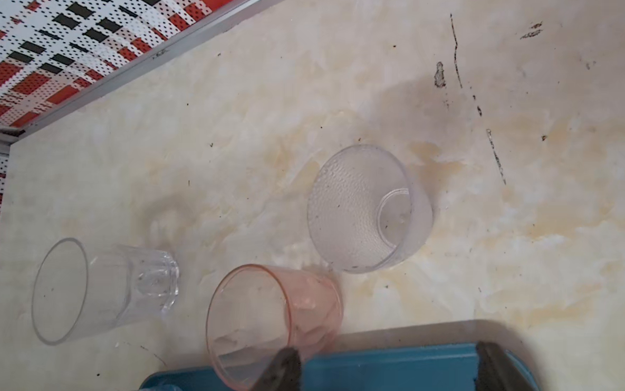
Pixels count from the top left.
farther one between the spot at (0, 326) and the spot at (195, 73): The spot at (0, 326).
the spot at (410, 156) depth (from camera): 28.5 cm.
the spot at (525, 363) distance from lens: 21.5 cm.
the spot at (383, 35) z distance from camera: 32.0 cm.
